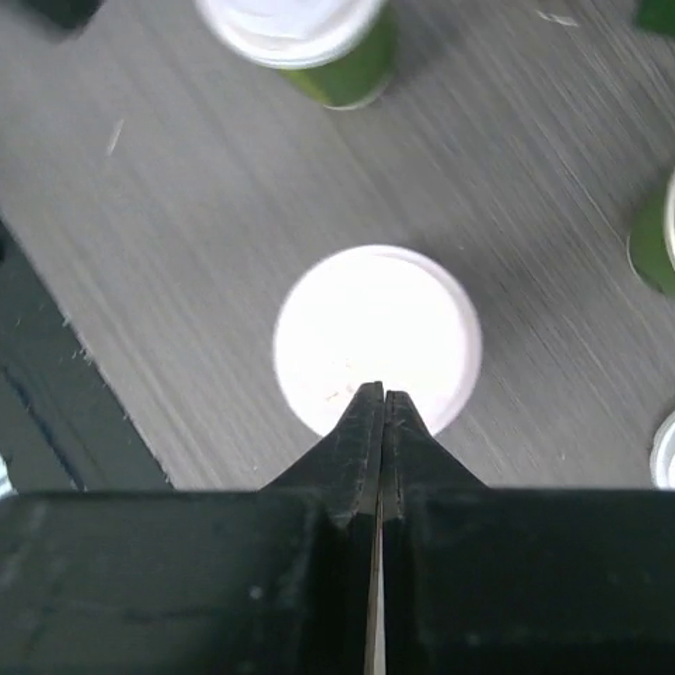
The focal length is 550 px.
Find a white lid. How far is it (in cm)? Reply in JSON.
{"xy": [377, 315], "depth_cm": 23.3}
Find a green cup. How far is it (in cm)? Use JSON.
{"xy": [332, 48], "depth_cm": 23.7}
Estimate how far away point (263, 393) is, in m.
0.36
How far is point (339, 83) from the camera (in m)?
0.28
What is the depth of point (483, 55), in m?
0.34
